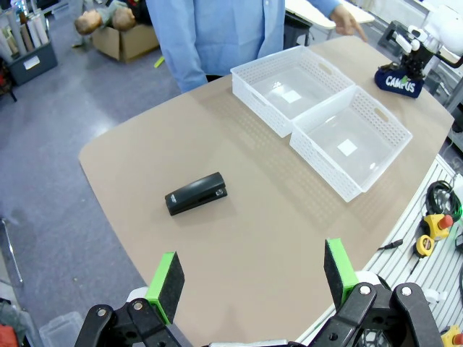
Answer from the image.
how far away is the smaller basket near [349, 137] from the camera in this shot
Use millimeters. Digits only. 644
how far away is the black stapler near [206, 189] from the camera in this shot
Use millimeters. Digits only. 480
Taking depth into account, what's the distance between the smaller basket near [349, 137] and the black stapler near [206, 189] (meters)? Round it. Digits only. 0.41
